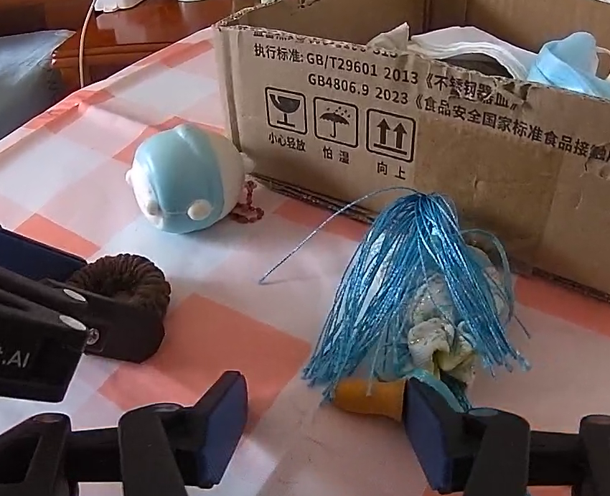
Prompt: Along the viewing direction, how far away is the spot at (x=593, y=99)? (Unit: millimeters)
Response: 152

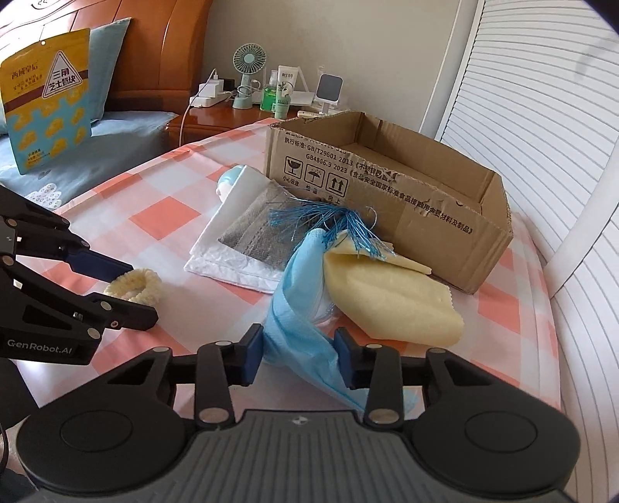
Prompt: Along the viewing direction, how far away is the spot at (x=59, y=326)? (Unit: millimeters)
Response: 92

